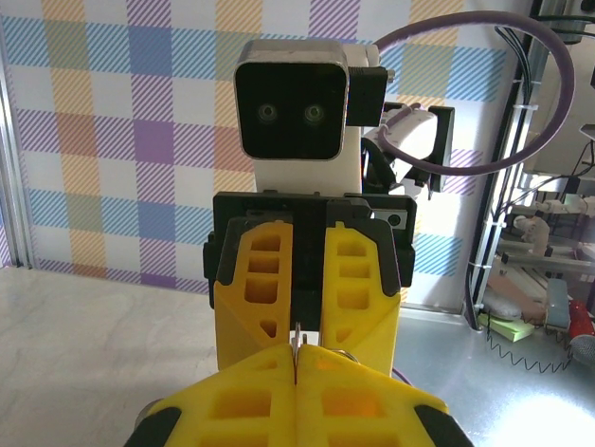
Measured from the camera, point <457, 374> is 600 mm away.
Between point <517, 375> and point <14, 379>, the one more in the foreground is point <14, 379>.
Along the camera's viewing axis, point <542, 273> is 1059 mm out.
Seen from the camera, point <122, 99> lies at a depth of 756 mm.
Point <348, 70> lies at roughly 135 mm from the camera.
